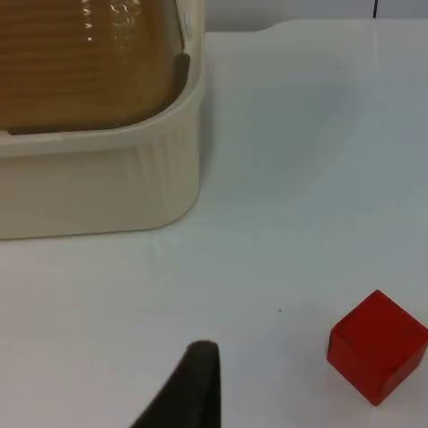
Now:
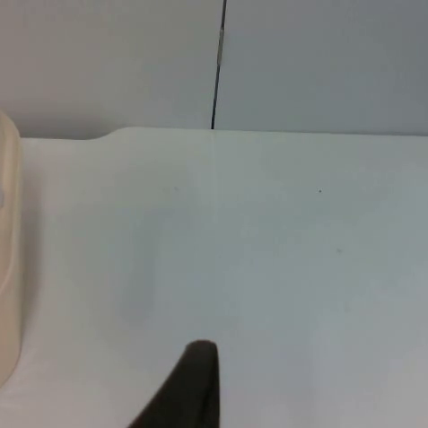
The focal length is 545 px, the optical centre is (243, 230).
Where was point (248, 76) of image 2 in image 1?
out of view
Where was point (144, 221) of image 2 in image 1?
[306, 95]
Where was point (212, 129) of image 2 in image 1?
[374, 18]
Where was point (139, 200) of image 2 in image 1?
[302, 79]
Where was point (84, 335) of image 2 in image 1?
[253, 182]
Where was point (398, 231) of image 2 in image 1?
out of view
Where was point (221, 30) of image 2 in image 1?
out of view
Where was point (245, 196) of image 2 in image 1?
[409, 74]
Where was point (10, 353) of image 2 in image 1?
[192, 182]
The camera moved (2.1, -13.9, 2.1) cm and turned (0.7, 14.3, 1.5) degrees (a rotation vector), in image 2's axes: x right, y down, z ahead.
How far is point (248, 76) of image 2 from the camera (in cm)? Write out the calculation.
In image 1: out of view, so can't triangulate
Depth ≈ 67.8 cm
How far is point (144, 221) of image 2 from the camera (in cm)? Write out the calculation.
In image 1: (306, 95)
Lens distortion: small
With the camera's turn undone = (306, 95) rotated by (-0.7, -14.3, -1.5) degrees = (166, 102)
Shift in y = 102 - 221 = -119 px
Pixels from centre = 102 - 230 = -128 px
Depth = (focal length · move down - pixels from centre · move ahead) / shift = (545 · (-13.9) - (-128) · 2.1) / (-119) = (-7575.5 - (-268.8)) / (-119) = -7306.7 / (-119) = 61.4 cm
